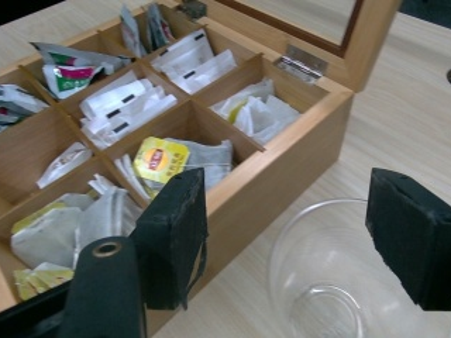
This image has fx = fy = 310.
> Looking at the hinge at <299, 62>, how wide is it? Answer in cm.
2 centimeters.
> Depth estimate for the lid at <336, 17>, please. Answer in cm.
41 centimeters.
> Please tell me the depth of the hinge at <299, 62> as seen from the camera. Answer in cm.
23 centimeters.
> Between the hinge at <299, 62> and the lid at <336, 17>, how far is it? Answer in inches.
9 inches.
